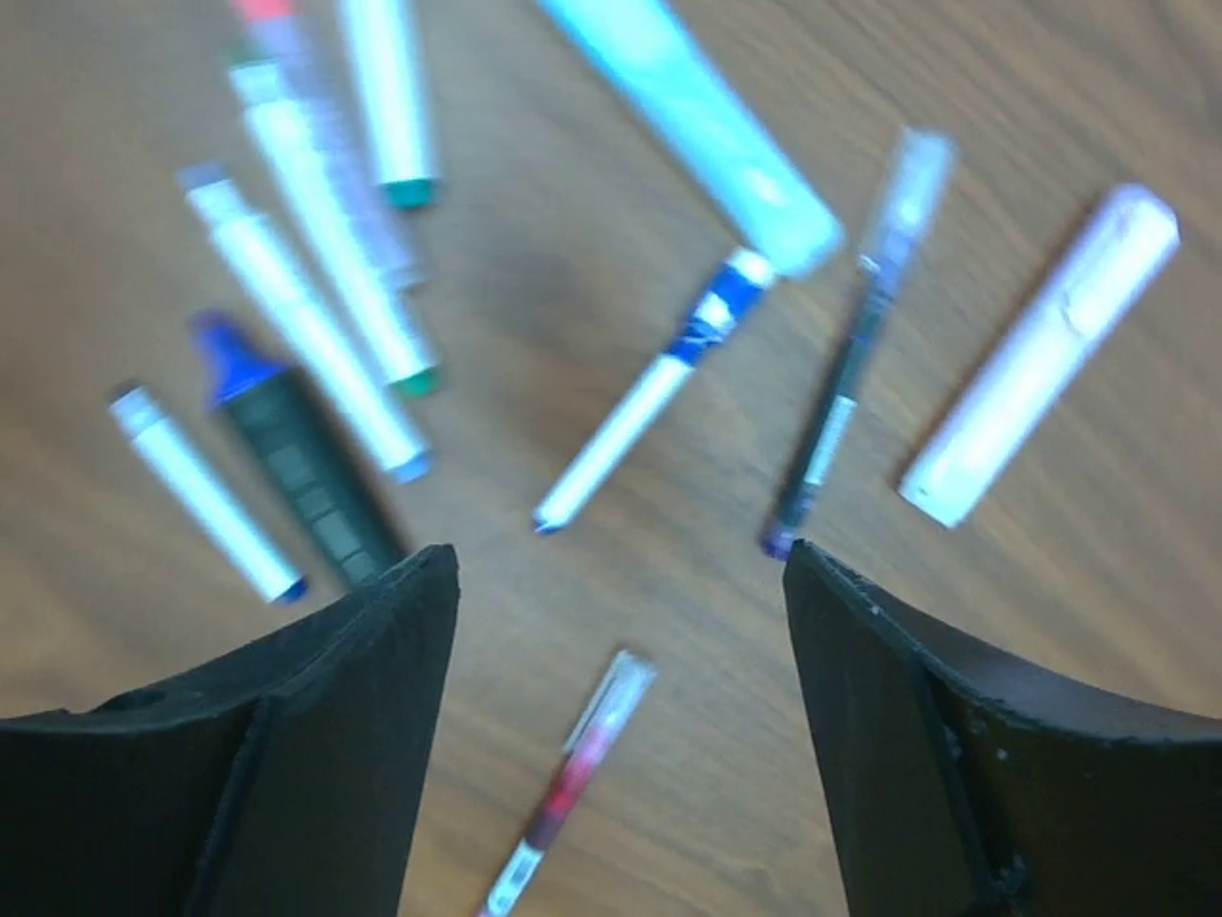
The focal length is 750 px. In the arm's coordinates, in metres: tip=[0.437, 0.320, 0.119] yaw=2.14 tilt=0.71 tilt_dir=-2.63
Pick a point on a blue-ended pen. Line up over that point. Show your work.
Blue-ended pen: pixel (745, 277)
Going straight down, the gripper lands at: (606, 476)
Offset right in the picture: about 0.042 m
Offset up in the picture: about 0.062 m
Picture right, in the arm's axes = (cos(yaw), sin(yaw)) = (cos(2.14), sin(2.14)) = (-0.539, 0.842)
Picture up, in the arm's axes = (-sin(yaw), cos(yaw)) = (-0.842, -0.539)
Move = offset right * picture right + offset up * picture up = 0.042 * (-0.539, 0.842) + 0.062 * (-0.842, -0.539) = (-0.075, 0.002) m
Target = tip + move = (0.437, 0.320) + (-0.075, 0.002) = (0.362, 0.322) m
Distance to move = sqrt((-0.075)^2 + 0.002^2) = 0.075 m
Lined up to begin with (within 0.02 m)? 0.075 >= 0.02, so no
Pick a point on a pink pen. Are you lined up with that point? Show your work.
Pink pen: pixel (625, 682)
Going straight down, the gripper lands at: (606, 476)
Offset right in the picture: about 0.007 m
Offset up in the picture: about -0.074 m
Picture right, in the arm's axes = (cos(yaw), sin(yaw)) = (cos(2.14), sin(2.14)) = (-0.539, 0.842)
Picture up, in the arm's axes = (-sin(yaw), cos(yaw)) = (-0.842, -0.539)
Move = offset right * picture right + offset up * picture up = 0.007 * (-0.539, 0.842) + (-0.074) * (-0.842, -0.539) = (0.059, 0.046) m
Target = tip + move = (0.437, 0.320) + (0.059, 0.046) = (0.496, 0.366) m
Distance to move = sqrt(0.059^2 + 0.046^2) = 0.075 m
Lined up (within 0.02 m)? 0.075 >= 0.02, so no
